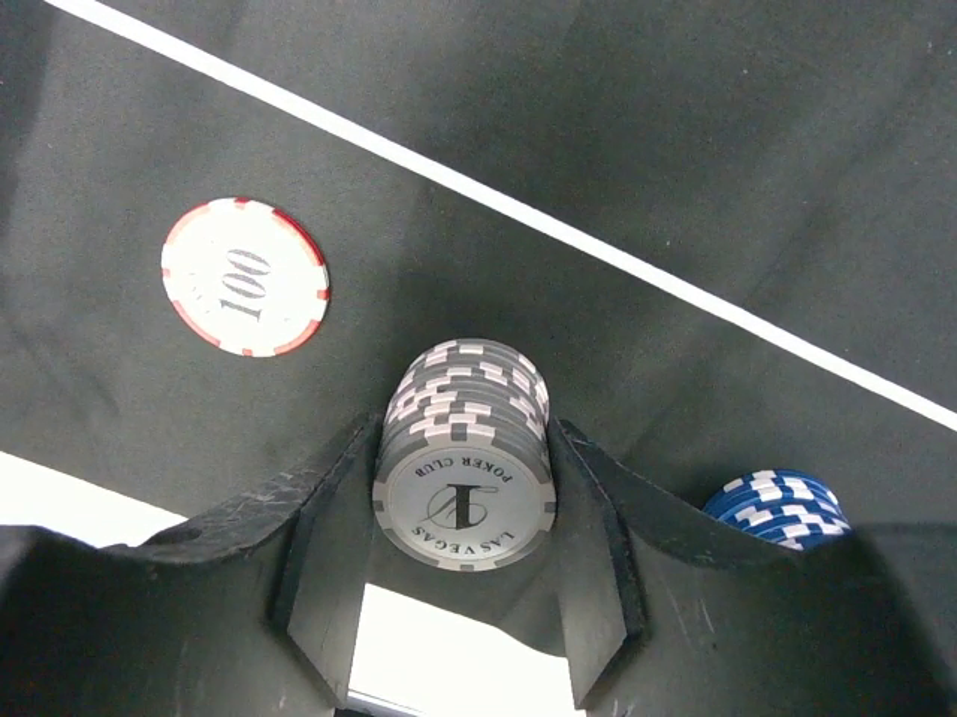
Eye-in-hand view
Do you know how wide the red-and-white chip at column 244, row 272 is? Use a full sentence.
The span of the red-and-white chip at column 244, row 272 from edge to edge is 4.0 centimeters.
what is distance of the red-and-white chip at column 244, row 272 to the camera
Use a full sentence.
The camera sees the red-and-white chip at column 244, row 272 at a depth of 14.0 centimeters.
